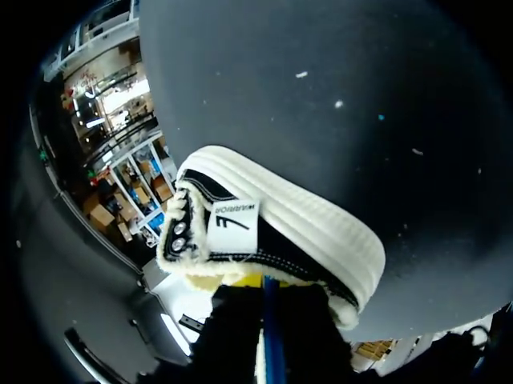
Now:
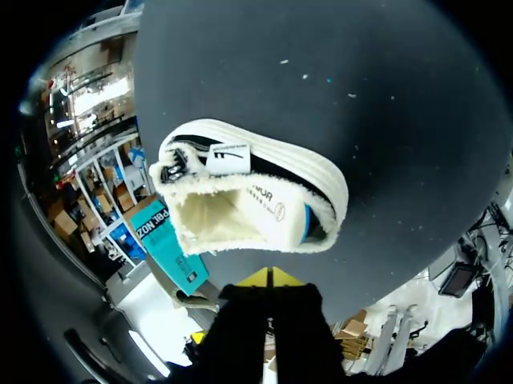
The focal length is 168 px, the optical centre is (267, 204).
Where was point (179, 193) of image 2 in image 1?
[183, 266]
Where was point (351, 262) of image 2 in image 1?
[375, 310]
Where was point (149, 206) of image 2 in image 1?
hidden
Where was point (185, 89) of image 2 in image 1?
[192, 104]
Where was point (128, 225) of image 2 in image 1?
hidden
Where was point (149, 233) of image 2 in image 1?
hidden
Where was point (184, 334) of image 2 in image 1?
hidden
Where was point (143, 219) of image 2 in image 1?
hidden
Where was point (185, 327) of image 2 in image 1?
hidden
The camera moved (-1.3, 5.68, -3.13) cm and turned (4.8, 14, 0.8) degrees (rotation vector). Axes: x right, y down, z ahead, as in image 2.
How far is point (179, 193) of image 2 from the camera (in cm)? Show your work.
In image 1: (183, 266)
Lens distortion: too large to triangulate
Estimated depth ≈ 10.6 cm
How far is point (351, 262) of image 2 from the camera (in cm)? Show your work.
In image 1: (375, 310)
Lens distortion: too large to triangulate
Estimated depth ≈ 17.4 cm
